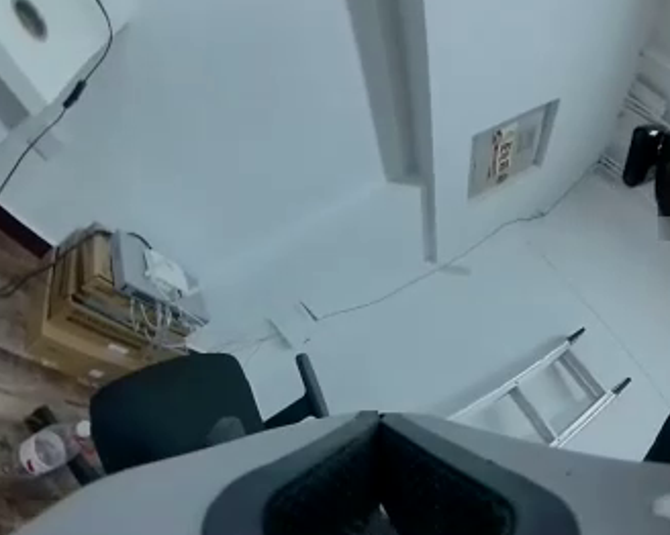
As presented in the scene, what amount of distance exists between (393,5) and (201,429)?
1187 mm

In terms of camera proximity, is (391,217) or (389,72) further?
(391,217)

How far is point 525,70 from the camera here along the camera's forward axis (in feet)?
3.202

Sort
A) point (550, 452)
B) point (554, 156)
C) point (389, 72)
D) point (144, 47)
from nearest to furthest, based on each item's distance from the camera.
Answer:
point (550, 452), point (144, 47), point (389, 72), point (554, 156)

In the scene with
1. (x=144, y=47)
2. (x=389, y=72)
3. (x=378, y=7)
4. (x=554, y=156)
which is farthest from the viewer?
(x=554, y=156)

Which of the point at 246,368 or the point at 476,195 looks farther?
the point at 246,368

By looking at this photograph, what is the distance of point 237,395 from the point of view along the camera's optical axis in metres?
0.752

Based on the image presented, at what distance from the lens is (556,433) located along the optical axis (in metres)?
1.184

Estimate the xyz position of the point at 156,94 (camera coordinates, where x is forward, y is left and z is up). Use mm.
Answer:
(739, 501, 468)

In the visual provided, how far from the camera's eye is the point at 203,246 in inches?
46.58

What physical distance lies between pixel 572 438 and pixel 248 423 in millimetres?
1568

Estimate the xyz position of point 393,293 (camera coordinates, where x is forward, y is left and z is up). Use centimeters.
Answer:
(179.4, -34.1, -15.2)

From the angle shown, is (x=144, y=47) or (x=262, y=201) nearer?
(x=144, y=47)

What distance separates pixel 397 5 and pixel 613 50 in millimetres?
1350

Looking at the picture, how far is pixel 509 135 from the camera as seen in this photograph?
125.9 cm

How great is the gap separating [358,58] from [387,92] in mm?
180

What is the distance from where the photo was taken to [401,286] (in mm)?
1807

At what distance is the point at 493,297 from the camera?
5.386 ft

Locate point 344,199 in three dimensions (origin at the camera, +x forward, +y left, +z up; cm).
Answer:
(131.4, -3.7, 29.5)

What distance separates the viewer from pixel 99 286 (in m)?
0.794

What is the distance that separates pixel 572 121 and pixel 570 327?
1178mm

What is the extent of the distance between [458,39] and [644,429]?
2.067 meters

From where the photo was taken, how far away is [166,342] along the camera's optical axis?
3.516ft
